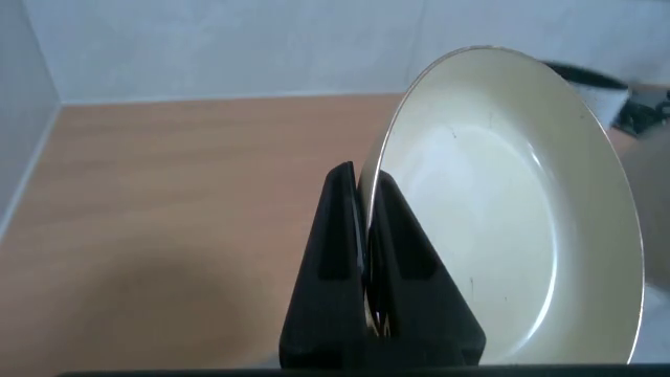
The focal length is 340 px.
**Question:** So is the cream plate at x=503, y=189 further from the camera than 10 inches, would you say? Return JSON.
**Answer:** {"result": false}

**Question:** hey which is further back, pixel x=288, y=204 or pixel x=213, y=112
Return JSON.
**Answer:** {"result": "pixel x=213, y=112"}

**Question:** Determine the distance from the cream plate at x=503, y=189 to pixel x=213, y=112. [inches] Return JSON.
**Answer:** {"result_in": 22.6}

**Question:** Is pixel x=195, y=36 nearer to the point the photo was taken from than pixel x=605, y=290? Return JSON.
**Answer:** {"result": false}

